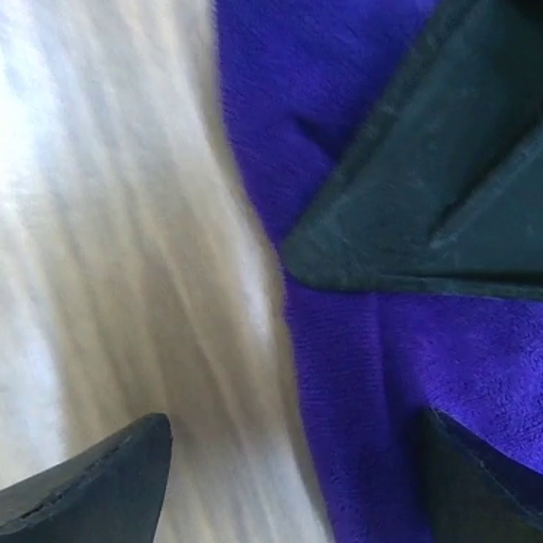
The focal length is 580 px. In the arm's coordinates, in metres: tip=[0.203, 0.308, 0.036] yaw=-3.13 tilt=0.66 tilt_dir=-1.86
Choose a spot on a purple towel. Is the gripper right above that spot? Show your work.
Purple towel: at (485, 377)
Where the gripper would land: (286, 413)
Gap right in the picture ≈ 0.052 m
Gap up in the picture ≈ 0.010 m
Picture right, in the arm's axes = (cos(yaw), sin(yaw)) = (cos(-3.13), sin(-3.13)) = (-1.000, -0.012)
Picture up, in the arm's axes = (-sin(yaw), cos(yaw)) = (0.012, -1.000)
Move = gap right · picture right + gap up · picture up = 0.052 · (-1.000, -0.012) + 0.010 · (0.012, -1.000) = (-0.052, -0.011) m
New position = tip + move = (0.203, 0.308) + (-0.052, -0.011) = (0.151, 0.297) m
Length of the move = √((-0.052)² + (-0.011)²) = 0.053 m
Lined up (within 0.02 m)? 0.053 ≥ 0.02, so no
